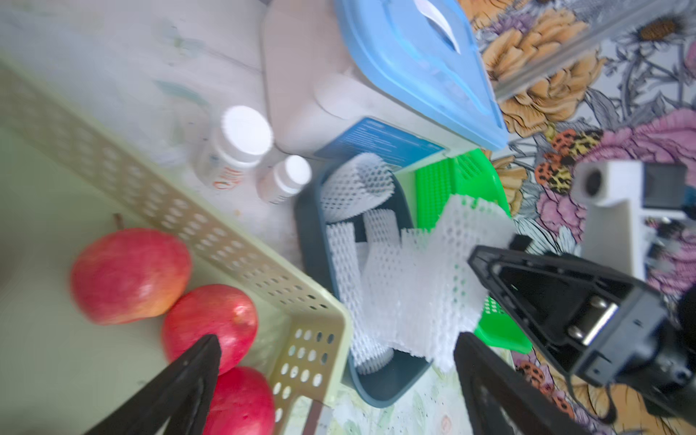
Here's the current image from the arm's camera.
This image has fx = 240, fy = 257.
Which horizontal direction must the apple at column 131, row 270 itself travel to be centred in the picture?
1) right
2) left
1
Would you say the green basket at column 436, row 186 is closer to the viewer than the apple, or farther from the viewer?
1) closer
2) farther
2
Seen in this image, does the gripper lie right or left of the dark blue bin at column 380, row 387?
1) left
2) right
1
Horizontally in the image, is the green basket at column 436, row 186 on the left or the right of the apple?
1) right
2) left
1
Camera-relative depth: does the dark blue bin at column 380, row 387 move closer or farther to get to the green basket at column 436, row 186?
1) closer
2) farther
2
